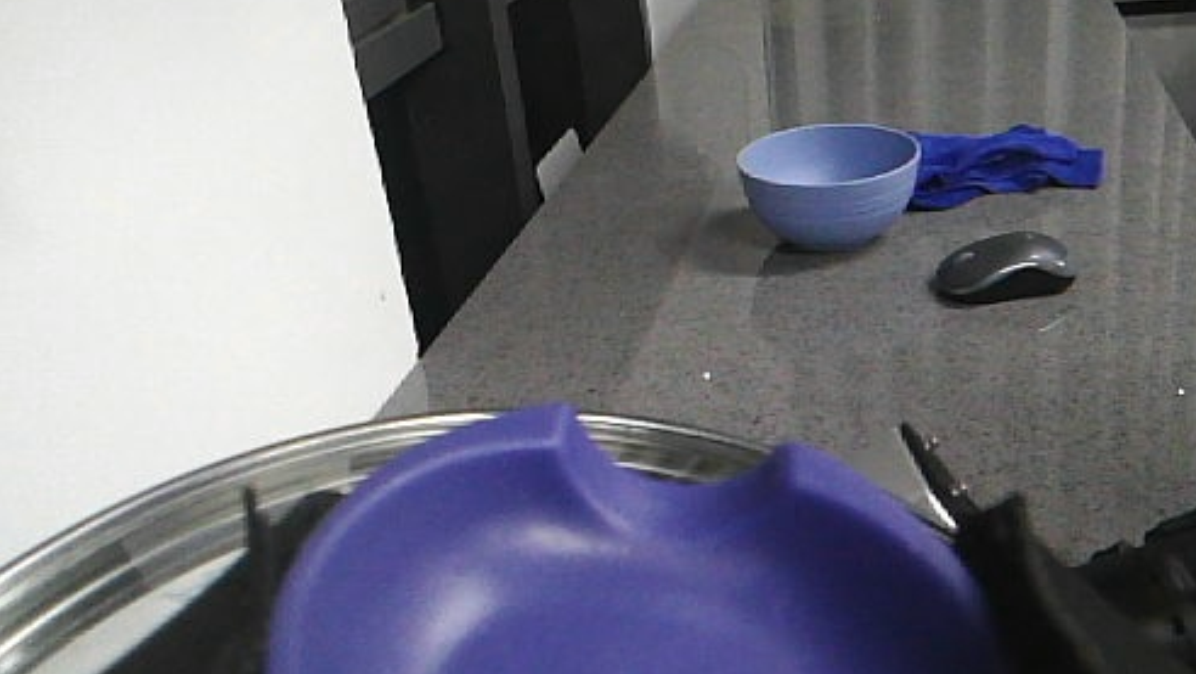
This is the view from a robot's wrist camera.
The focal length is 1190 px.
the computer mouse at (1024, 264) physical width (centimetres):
4.6
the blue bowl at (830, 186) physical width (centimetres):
12.8
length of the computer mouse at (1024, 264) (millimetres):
91
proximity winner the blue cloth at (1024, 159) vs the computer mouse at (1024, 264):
computer mouse
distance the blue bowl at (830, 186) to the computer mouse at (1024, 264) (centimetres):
14.9
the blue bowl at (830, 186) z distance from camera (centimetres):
88.4
